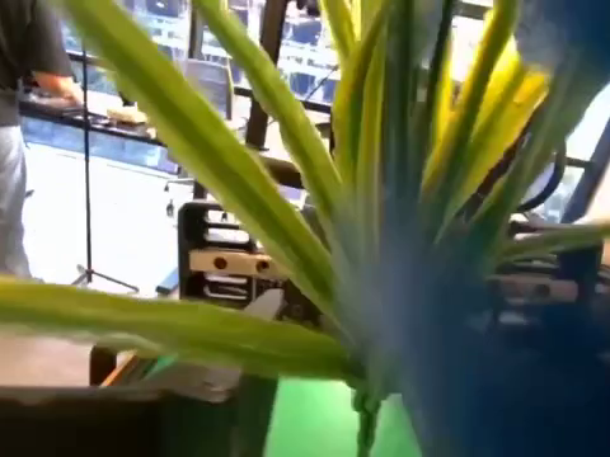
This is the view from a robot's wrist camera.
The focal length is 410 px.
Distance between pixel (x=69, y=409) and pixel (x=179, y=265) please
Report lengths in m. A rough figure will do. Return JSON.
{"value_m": 0.16}
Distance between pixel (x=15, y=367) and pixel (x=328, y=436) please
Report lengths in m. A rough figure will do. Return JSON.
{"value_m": 1.57}
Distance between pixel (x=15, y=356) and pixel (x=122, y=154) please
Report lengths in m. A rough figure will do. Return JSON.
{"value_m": 1.57}
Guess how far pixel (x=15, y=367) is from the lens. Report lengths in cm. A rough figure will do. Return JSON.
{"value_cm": 150}
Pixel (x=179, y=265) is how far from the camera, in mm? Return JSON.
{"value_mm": 189}
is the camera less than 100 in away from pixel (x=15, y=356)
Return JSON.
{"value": true}
